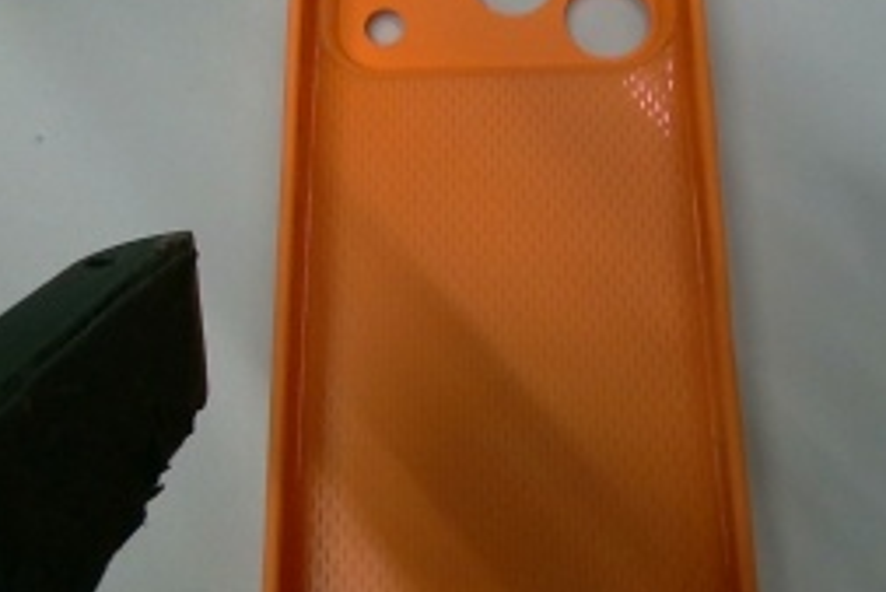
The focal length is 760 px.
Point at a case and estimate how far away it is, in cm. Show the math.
Location: (509, 267)
Edges: (281, 224), (723, 224)
Size in the image = 723 - 281 = 442 px
True size ≈ 7.7 cm
Depth = focal length · true size / size in the image = 760 · 7.7 / 442 = 13.2 cm
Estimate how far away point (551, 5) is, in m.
0.147
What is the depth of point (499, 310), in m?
0.132
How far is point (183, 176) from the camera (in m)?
0.144
